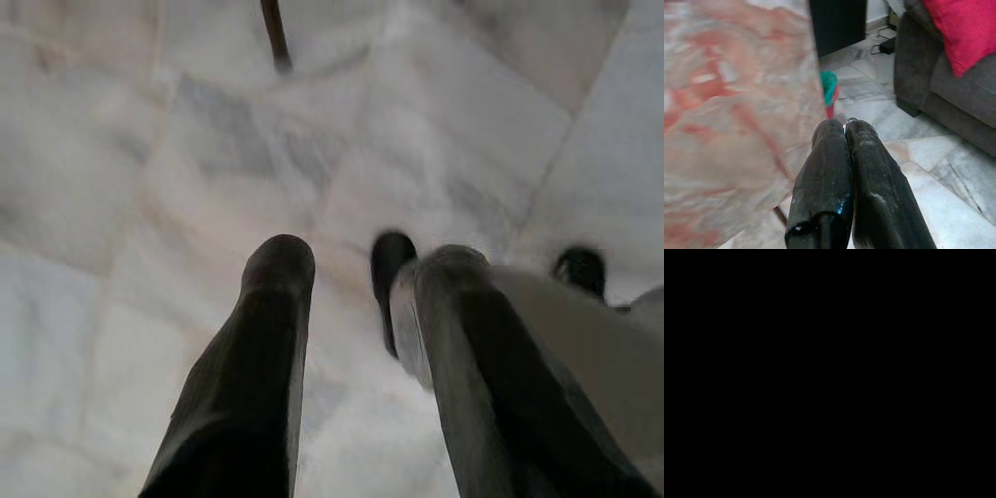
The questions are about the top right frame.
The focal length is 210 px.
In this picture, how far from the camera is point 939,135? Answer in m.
Roughly 0.929 m.
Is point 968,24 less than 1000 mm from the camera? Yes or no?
Yes.
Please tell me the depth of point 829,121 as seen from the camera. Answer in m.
0.092 m from the camera.
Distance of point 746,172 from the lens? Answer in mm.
It's roughly 436 mm from the lens.
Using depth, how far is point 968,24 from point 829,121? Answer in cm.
Around 68.6 cm, point to point.
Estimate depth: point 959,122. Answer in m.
About 0.813 m.
